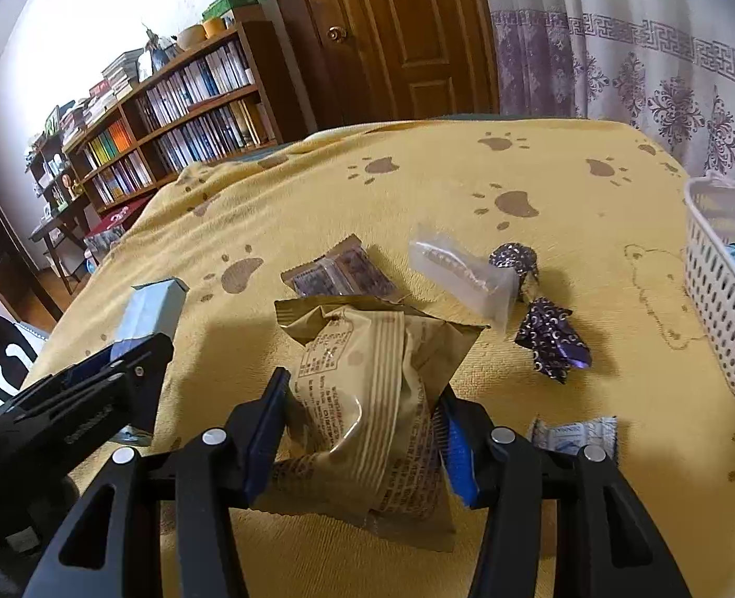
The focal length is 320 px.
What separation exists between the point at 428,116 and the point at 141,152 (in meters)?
1.410

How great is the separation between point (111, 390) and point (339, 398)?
0.313ft

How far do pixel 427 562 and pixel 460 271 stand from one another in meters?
0.154

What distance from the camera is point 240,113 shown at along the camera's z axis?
1090 millimetres

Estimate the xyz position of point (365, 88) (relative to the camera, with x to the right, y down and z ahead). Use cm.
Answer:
(-0.3, -86.4, 112.0)

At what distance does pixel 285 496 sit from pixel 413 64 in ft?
4.467

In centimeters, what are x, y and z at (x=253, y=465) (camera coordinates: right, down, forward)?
(-2.8, 4.2, 7.0)

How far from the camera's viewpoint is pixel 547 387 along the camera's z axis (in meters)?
0.147

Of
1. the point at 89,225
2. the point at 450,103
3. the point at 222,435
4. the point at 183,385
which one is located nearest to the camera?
the point at 222,435

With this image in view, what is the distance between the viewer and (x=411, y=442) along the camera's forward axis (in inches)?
3.46

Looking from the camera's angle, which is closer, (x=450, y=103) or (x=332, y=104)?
(x=450, y=103)

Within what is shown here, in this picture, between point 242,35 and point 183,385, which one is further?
point 242,35

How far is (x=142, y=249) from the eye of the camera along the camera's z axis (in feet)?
1.104

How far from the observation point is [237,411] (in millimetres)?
86

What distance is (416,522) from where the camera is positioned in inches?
3.45

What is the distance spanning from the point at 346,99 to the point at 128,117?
3.644 ft

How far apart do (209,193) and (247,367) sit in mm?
291

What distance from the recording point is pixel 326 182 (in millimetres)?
349

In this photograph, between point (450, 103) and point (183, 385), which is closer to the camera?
point (183, 385)

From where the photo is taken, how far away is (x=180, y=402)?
0.190 metres

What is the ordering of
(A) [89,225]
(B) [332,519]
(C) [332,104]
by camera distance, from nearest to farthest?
(B) [332,519]
(C) [332,104]
(A) [89,225]

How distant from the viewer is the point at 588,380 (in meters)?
0.142

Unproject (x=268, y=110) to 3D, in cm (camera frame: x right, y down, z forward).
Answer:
(-36.7, -71.2, 102.1)
